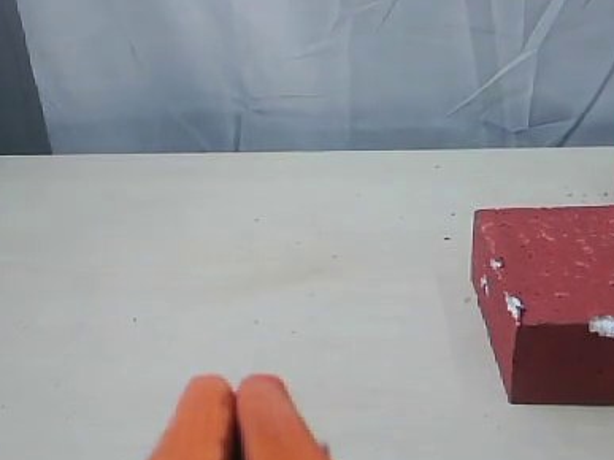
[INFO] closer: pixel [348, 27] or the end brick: end brick
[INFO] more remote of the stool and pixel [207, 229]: not in the image
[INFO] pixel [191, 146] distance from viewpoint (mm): 746
